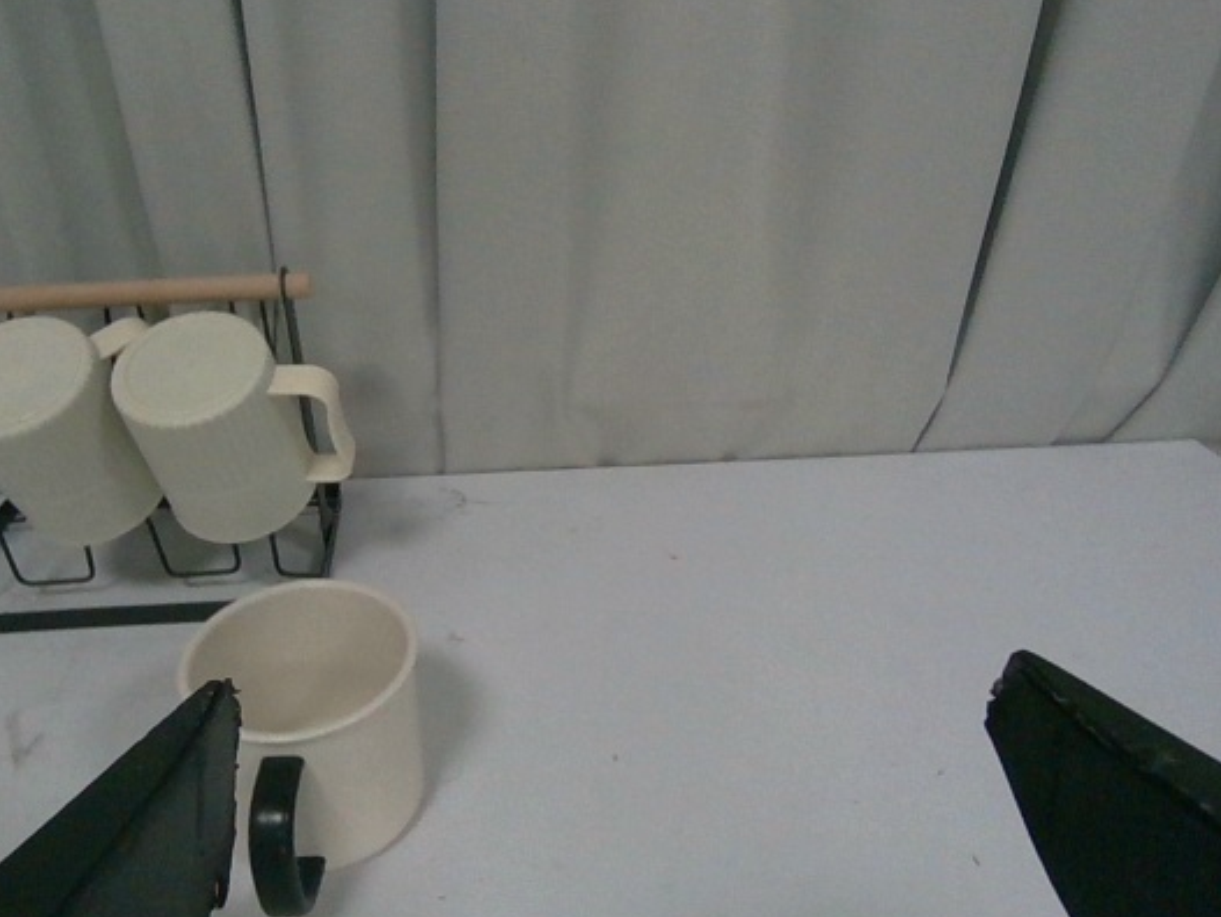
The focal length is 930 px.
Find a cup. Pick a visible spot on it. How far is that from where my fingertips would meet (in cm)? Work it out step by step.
Where the fingertips would meet: at (575, 685), depth ≈ 10.0 cm
Cup: at (319, 653), depth ≈ 42.0 cm
Ahead = object depth - fingertip depth = 42.0 - 10.0 = 32.0 cm
Right of the fingertips ≈ -9.1 cm
Down from the fingertips ≈ 5.7 cm
Total distance = √(ahead² + right² + down²) = √(32.0² + (-9.1)² + 5.7²) = 33.8 cm
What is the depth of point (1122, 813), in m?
0.080
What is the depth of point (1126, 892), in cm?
8.1
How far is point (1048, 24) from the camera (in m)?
0.491
